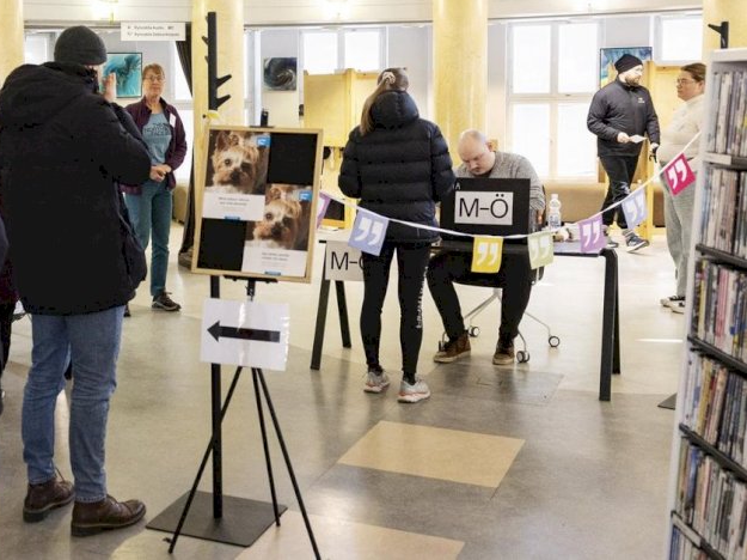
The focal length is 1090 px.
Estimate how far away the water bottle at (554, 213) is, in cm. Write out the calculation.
Opposite edges: (554, 193), (554, 229)
True size ~ 21.1 cm
Size in the image = 229 - 193 = 36 px
Depth = focal length * true size / size in the image = 1090 * 21.1 / 36 = 638.9 cm
